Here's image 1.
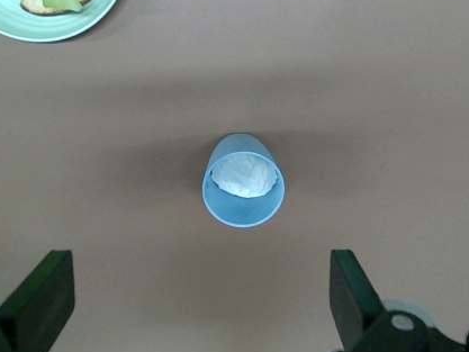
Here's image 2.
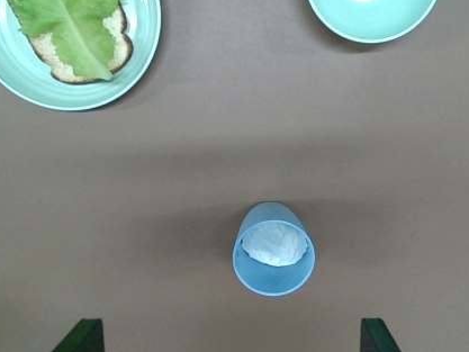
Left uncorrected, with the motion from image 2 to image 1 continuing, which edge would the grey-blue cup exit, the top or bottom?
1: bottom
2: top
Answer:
2
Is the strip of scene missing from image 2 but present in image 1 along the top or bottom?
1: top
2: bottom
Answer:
2
